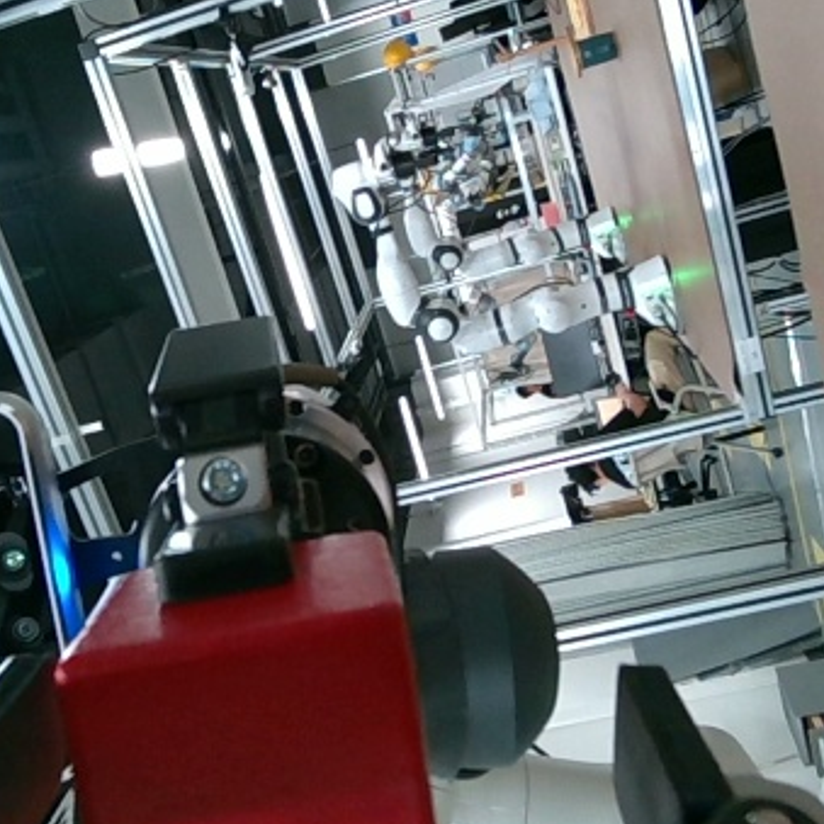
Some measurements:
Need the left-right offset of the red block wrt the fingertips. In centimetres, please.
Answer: 1.2 to the left
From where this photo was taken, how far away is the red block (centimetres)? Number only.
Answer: 12.6
